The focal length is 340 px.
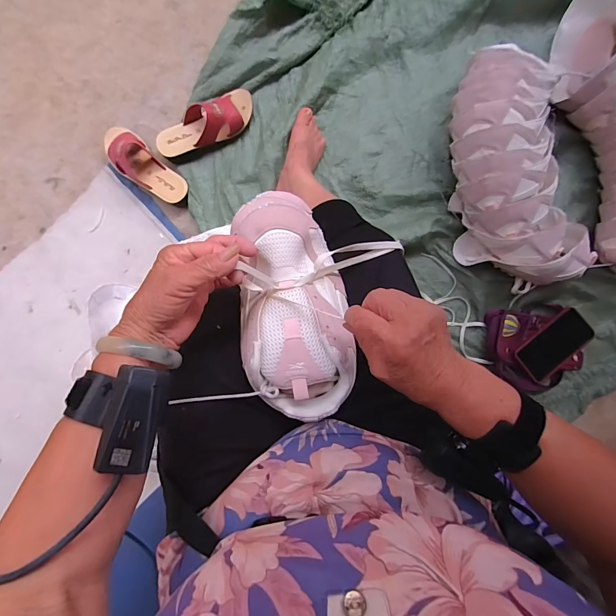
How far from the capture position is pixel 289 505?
0.295 meters

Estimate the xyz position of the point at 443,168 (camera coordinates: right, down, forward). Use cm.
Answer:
(29.7, -30.5, 75.0)

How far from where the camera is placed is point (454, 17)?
0.733 m

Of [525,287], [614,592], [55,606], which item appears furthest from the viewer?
[525,287]

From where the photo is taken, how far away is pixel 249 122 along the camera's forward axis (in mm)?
769

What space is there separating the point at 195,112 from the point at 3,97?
0.475 metres

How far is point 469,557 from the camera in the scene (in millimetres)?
206

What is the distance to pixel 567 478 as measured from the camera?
261 millimetres

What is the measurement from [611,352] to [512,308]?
24.0 cm

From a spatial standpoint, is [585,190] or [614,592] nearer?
[614,592]

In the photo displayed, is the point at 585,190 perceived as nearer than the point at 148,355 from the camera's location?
No

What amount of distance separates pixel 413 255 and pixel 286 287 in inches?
18.32

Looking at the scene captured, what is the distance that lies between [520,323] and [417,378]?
0.570 meters

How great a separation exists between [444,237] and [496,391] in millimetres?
534

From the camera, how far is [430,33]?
0.739 m

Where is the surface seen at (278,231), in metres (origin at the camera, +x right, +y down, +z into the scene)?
(-0.032, -0.082, 0.369)

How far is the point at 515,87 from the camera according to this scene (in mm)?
604

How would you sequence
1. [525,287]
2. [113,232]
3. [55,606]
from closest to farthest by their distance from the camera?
[55,606]
[525,287]
[113,232]

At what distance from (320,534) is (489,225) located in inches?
24.51

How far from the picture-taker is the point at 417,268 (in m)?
0.764

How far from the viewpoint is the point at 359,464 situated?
1.048ft

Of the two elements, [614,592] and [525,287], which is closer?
[614,592]

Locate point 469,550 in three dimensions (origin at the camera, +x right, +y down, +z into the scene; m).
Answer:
(0.099, 0.149, 0.211)
